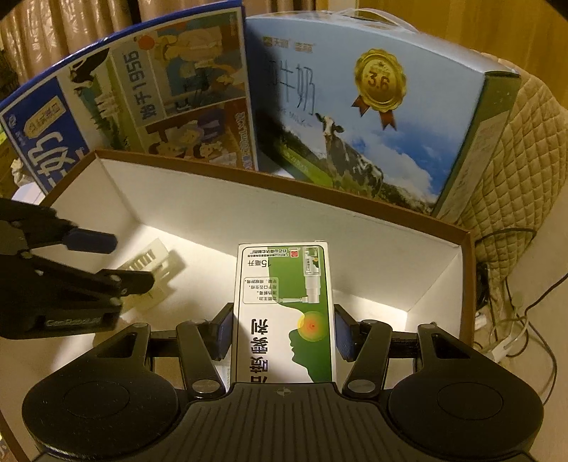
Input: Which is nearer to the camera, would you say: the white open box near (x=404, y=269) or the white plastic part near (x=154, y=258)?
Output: the white open box
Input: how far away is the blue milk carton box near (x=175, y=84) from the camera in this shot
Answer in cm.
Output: 21 cm
